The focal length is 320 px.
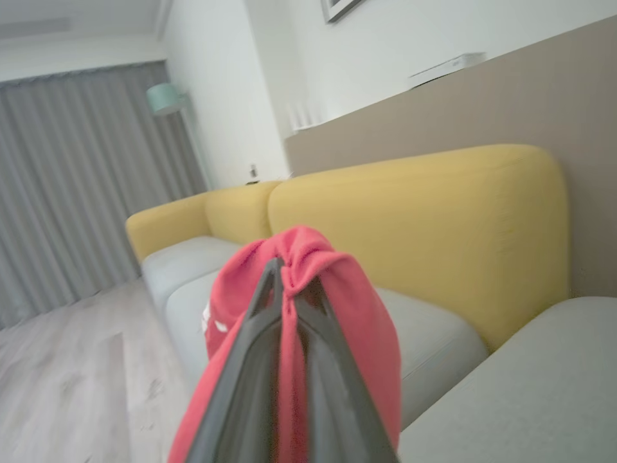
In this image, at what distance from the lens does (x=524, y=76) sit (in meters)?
0.804

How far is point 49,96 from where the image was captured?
8.980 ft

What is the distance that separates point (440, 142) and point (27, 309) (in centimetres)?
363.9

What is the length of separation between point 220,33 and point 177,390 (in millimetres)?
2090

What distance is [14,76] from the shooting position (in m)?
2.544

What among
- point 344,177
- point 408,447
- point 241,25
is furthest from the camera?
point 241,25

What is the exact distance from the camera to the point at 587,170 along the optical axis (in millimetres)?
762

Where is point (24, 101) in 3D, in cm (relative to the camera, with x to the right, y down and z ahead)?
(-255.4, -118.2, 263.4)

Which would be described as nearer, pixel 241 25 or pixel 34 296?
pixel 241 25

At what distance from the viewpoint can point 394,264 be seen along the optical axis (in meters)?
0.945

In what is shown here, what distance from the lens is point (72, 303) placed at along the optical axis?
2863 mm

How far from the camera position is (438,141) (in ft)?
3.474

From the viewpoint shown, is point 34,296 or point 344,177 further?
point 34,296

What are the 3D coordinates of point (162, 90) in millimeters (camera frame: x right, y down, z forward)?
(-1307, -1264, 2763)

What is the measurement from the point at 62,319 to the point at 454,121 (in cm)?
311.3

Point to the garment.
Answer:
[328, 270]

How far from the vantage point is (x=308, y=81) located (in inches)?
74.18

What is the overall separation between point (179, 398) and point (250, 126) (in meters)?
1.660
